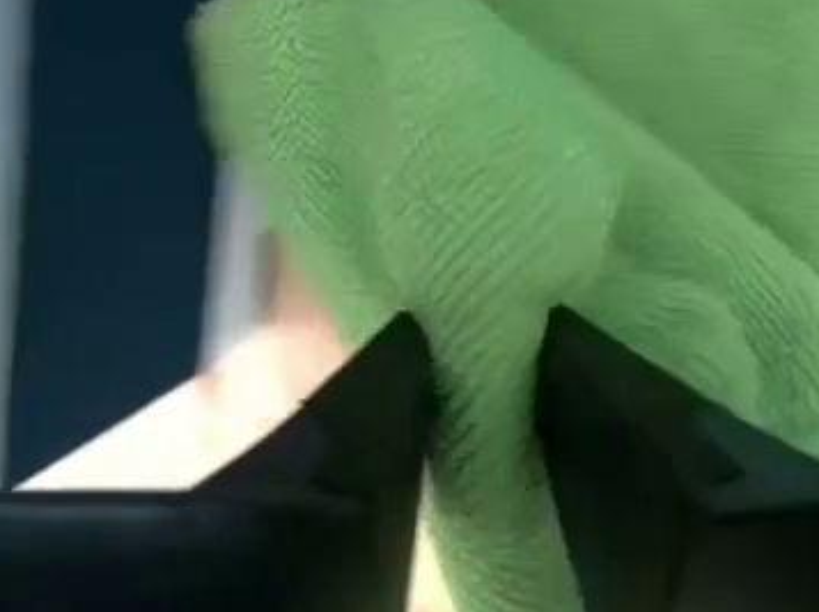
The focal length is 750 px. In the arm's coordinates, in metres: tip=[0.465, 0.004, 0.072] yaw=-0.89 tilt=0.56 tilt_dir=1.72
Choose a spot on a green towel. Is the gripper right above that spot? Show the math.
Green towel: at (765, 134)
Where the gripper would land: (489, 342)
Offset right in the image: about 0.032 m
Offset up in the image: about 0.032 m
Image right, in the arm's axes = (cos(yaw), sin(yaw)) = (cos(-0.89), sin(-0.89)) = (0.629, -0.777)
Image up, in the arm's axes = (-sin(yaw), cos(yaw)) = (0.777, 0.629)
Move = offset right * image right + offset up * image up = 0.032 * (0.629, -0.777) + 0.032 * (0.777, 0.629) = (0.045, -0.005) m
New position = tip + move = (0.465, 0.004) + (0.045, -0.005) = (0.510, -0.001) m
Distance to move = sqrt(0.045^2 + (-0.005)^2) = 0.045 m
Lined up (within 0.02 m)? 0.045 >= 0.02, so no
